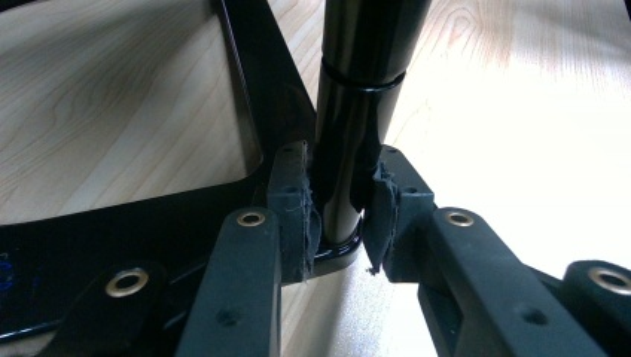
Question: What's the straight distance from the point at (x=201, y=72) over to the point at (x=60, y=91) in cm? Digits only.
Answer: 6.9

Question: Could you estimate how far the point at (x=247, y=238) is from the camera in cm? Digits only.
Answer: 6.9

Question: Quick one: depth of the point at (x=60, y=91) in cm? Digits only.
Answer: 15.9

Question: What is the distance between the camera and the point at (x=43, y=322) in cm? Digits only.
Answer: 8.2

Question: Assess if the point at (x=404, y=159) is at a larger distance from the camera than the point at (x=566, y=42).
Answer: No.

Question: Check whether the point at (x=435, y=322) lies at a greater depth than the point at (x=201, y=72).
Answer: No.

